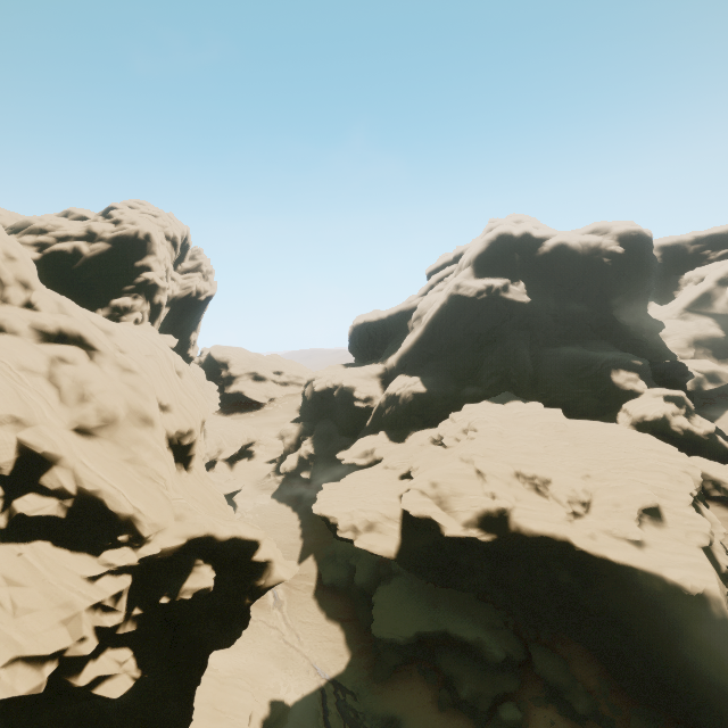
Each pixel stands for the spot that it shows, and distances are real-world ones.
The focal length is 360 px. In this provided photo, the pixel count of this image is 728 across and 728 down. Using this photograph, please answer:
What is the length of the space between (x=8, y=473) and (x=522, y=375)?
58.4m

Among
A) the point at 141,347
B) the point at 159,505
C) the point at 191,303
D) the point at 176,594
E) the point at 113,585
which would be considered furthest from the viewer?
the point at 191,303

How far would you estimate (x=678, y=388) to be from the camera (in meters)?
55.5

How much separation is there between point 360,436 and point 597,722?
141 ft

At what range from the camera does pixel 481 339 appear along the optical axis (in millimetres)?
62281

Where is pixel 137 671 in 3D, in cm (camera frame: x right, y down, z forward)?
(-1119, 1518, 1795)

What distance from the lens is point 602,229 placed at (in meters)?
71.2

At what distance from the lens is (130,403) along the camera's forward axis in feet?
84.0

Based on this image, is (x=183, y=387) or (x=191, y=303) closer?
(x=183, y=387)

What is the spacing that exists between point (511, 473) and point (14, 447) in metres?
36.8

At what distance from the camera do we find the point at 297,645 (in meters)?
40.2

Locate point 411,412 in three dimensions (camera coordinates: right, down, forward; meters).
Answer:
(7.52, 7.70, 57.97)

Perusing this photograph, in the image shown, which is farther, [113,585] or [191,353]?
[191,353]

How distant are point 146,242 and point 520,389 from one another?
56.2 metres

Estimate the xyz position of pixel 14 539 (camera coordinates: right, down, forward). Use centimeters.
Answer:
(-1784, 896, 1856)

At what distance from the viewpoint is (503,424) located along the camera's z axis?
4428 centimetres

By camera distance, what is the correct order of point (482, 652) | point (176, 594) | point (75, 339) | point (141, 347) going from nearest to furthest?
point (176, 594), point (75, 339), point (141, 347), point (482, 652)

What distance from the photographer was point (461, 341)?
63.7m

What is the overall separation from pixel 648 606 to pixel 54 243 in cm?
6303

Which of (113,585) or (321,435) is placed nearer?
(113,585)

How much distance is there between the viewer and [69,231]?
4075 cm

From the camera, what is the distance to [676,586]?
25422 mm

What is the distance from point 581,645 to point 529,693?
267 inches
